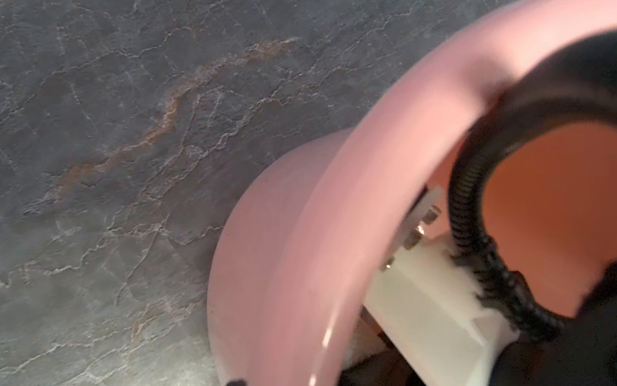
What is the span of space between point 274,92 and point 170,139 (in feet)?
0.24

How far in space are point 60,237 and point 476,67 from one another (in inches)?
8.90

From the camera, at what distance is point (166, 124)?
0.810ft

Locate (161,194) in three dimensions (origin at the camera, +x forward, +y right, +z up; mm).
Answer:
(244, -88, 0)

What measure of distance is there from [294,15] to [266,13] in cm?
2.1

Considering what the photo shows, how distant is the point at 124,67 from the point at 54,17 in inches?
1.80

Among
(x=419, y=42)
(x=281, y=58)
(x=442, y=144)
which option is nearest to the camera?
(x=442, y=144)

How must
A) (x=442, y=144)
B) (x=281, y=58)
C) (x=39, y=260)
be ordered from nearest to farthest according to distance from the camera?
1. (x=442, y=144)
2. (x=39, y=260)
3. (x=281, y=58)

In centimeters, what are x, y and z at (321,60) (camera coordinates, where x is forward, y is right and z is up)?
(29.1, 0.8, 8.7)

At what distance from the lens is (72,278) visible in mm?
223

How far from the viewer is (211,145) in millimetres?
257

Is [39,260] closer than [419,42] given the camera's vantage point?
Yes

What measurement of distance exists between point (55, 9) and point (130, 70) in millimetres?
52

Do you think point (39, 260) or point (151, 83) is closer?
point (39, 260)

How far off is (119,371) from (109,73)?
15.8 cm

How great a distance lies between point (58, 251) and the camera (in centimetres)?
22.1

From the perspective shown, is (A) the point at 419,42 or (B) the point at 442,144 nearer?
(B) the point at 442,144

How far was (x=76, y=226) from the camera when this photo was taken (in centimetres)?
22.5

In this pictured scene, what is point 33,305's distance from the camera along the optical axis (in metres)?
0.21

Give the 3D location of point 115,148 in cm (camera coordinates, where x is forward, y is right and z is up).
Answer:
(23.4, -11.2, 2.5)

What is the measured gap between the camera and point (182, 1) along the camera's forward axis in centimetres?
25.3

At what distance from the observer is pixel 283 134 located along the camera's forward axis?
0.910ft

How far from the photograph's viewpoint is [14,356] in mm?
211
